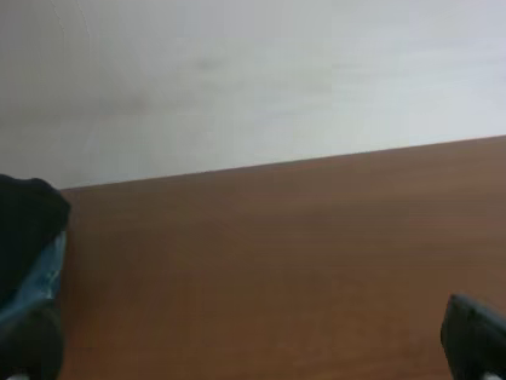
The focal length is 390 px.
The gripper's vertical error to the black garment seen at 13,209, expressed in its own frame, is 4.7 inches down.
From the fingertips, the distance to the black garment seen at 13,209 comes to 14.2 inches.
